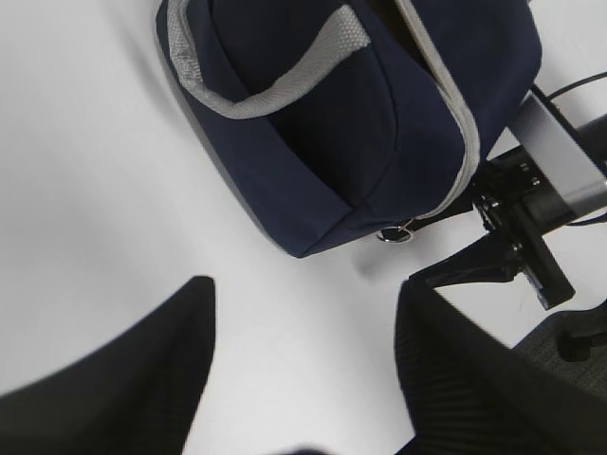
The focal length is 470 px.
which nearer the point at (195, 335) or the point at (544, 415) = point at (544, 415)
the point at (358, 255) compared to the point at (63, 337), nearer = point at (63, 337)
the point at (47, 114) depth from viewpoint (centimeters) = 36.1
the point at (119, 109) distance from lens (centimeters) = 37.2
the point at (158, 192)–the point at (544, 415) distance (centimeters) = 33.6
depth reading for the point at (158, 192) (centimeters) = 36.6
